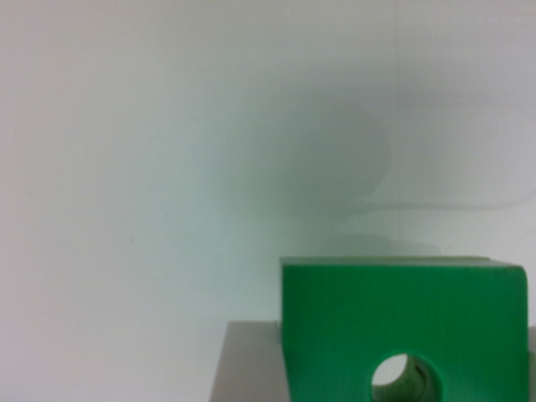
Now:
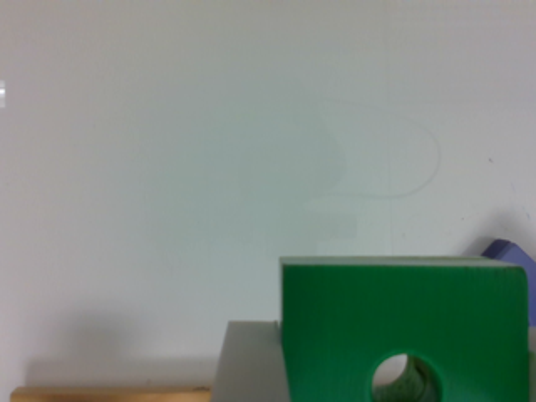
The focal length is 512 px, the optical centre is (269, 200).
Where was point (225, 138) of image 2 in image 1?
[181, 82]
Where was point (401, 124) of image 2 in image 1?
[508, 62]
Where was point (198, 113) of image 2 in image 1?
[131, 34]
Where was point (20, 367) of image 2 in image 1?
out of view
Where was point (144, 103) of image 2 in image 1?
[31, 14]
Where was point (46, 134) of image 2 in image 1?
out of view
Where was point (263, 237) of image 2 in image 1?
[251, 267]
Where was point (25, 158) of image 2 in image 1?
out of view
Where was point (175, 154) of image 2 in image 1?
[86, 112]
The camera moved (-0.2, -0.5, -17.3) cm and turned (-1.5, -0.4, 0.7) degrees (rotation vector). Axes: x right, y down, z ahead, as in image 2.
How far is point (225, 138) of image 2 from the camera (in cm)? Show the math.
Match in image 1: (181, 82)
Lens distortion: small
Without the rotation = (181, 82) rotated by (1.5, 0.4, -0.7) degrees = (183, 69)
Parallax in y = 69 − 138 = -69 px
Pixels from centre = 69 − 200 = -131 px
Depth = (focal length × move down − pixels from centre × move ahead) ÷ parallax = (512 × (-0.5) − (-131) × (-17.3)) ÷ (-69) = (-256 − 2266.3) ÷ (-69) = -2522.3 ÷ (-69) = 36.6 cm
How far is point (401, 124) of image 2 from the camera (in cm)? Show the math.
Match in image 1: (508, 62)
Lens distortion: small
Without the rotation = (508, 62) rotated by (1.5, 0.4, -0.7) degrees = (512, 44)
Parallax in x = 512 − 401 = 111 px
Pixels from centre = 512 − 269 = 243 px
Depth = (focal length × move right − pixels from centre × move ahead) ÷ parallax = (512 × (-0.2) − 243 × (-17.3)) ÷ 111 = (-102.4 − (-4203.9)) ÷ 111 = 4101.5 ÷ 111 = 37.0 cm
